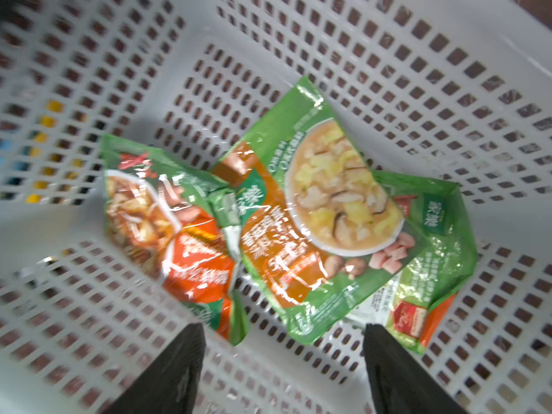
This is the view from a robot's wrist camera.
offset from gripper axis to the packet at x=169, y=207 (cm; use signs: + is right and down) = (-8.9, -0.5)
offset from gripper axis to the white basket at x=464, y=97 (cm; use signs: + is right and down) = (9.5, -8.0)
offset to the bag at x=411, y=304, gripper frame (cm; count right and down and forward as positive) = (10.4, 6.6, 7.4)
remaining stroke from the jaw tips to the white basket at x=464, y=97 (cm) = 7.1
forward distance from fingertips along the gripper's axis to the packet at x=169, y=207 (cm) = 9.7
